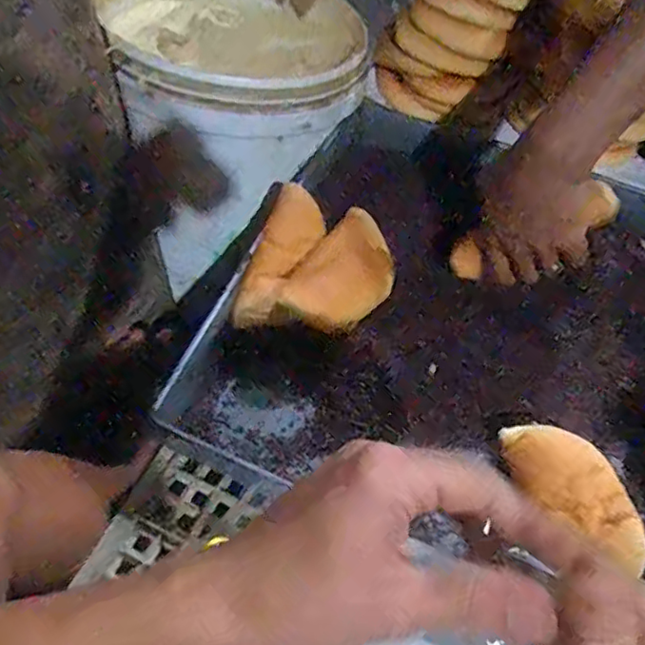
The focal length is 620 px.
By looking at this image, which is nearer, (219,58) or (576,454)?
(576,454)

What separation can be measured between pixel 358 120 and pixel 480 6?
17.2 centimetres

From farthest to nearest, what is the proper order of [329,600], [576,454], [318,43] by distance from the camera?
[318,43], [576,454], [329,600]

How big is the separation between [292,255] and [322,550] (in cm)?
42.5

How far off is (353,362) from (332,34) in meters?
0.475

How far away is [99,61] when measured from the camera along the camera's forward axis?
0.511m

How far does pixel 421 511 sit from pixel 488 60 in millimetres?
603

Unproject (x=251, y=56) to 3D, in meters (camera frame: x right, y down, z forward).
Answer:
(-0.091, -0.341, 0.802)

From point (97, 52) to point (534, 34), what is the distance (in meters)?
0.453

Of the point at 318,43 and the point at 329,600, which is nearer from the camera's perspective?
the point at 329,600

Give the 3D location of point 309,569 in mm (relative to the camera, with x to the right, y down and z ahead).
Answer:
(-5, 87, 221)

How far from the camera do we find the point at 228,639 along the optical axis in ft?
0.733

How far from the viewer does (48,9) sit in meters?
0.439

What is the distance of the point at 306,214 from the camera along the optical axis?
0.609m

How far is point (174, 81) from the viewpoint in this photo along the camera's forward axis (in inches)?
23.58

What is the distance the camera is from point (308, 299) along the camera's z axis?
56.9cm

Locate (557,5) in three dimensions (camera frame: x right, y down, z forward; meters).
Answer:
(0.247, -0.332, 0.655)

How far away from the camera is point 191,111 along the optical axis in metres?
0.619

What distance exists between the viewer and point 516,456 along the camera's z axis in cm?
51.9

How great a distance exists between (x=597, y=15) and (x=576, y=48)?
0.119 ft

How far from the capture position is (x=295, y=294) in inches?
22.21

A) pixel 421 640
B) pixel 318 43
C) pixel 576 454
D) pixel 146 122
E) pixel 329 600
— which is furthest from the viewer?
pixel 318 43

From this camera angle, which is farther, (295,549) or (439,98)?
(439,98)
